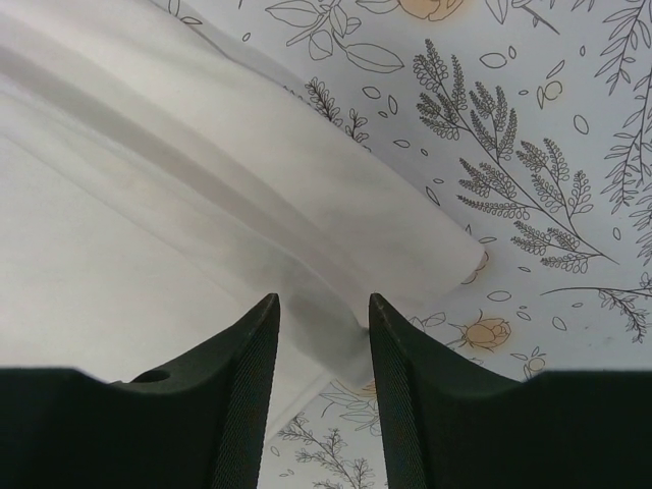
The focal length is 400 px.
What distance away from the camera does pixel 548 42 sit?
0.131 meters

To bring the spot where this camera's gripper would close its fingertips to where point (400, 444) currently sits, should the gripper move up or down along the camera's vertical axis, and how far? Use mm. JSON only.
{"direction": "down", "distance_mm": 21}

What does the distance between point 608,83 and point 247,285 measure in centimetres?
15.8

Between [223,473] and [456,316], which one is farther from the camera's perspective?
[456,316]

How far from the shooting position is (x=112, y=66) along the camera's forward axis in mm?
148

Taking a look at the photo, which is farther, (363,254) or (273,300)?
(363,254)

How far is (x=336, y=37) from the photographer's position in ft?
0.448

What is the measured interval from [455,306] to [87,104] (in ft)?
0.565

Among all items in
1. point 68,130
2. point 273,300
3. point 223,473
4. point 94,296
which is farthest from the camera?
point 94,296

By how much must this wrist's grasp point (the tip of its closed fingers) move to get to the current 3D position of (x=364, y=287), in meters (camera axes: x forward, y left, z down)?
(0.027, -0.018, -0.002)

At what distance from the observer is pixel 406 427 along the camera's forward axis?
0.244ft

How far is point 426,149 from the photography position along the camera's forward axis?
0.490ft

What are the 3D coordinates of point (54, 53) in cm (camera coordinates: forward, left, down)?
(14.7, 10.1, -7.3)

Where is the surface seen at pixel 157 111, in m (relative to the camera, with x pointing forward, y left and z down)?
(0.154, 0.065, -0.053)

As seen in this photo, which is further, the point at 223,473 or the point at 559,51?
the point at 559,51

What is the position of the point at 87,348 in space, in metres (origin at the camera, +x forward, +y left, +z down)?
(0.204, 0.123, 0.051)

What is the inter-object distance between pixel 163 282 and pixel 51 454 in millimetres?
160

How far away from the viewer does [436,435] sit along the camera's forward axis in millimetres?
56

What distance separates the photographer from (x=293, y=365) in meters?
0.196

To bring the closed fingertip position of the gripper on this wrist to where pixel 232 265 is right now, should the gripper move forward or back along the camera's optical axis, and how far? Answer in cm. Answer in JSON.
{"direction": "forward", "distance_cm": 2.8}

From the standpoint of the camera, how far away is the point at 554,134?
0.470ft

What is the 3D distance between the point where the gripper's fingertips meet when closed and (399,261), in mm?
40

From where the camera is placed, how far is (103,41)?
0.470 feet

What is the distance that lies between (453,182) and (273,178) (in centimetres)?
7.0

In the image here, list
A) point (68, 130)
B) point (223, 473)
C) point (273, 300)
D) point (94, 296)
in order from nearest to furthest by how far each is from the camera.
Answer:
point (223, 473) → point (273, 300) → point (68, 130) → point (94, 296)

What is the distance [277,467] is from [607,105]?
23.5 centimetres

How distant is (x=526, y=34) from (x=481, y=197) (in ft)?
0.186
